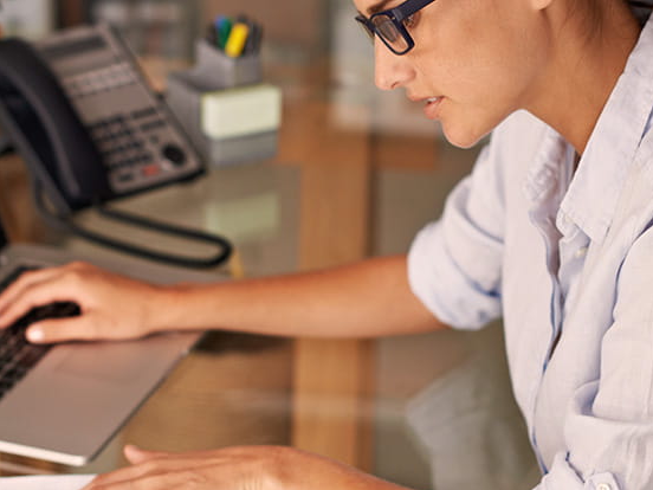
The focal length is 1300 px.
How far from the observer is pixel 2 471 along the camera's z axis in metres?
1.05

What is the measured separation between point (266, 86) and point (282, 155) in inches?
3.5

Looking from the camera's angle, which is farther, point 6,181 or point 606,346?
point 6,181

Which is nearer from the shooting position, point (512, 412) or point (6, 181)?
point (512, 412)

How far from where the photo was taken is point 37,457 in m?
1.07

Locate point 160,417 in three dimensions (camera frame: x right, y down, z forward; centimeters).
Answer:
(-14, 15, 113)

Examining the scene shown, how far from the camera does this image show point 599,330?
3.21 feet

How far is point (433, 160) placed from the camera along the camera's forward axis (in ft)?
5.34

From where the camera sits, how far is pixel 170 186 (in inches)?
60.8

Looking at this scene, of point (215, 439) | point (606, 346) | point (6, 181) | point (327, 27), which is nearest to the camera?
point (606, 346)

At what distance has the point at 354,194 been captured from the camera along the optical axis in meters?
1.54

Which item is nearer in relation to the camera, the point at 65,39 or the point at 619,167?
the point at 619,167

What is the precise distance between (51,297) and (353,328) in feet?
0.96

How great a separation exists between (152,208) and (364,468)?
531mm

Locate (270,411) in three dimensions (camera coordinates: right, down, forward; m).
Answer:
(-0.05, 0.14, 1.14)

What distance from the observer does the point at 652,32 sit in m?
1.02

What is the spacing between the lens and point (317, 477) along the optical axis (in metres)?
1.00

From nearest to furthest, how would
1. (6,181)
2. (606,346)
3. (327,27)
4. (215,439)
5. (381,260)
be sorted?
(606,346) < (215,439) < (381,260) < (6,181) < (327,27)

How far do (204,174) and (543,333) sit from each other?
590 millimetres

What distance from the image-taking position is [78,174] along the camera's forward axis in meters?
1.47

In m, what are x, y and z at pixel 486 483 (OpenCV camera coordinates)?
(0.13, 0.19, 1.07)

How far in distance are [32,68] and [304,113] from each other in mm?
387

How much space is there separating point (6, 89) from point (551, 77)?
77 cm
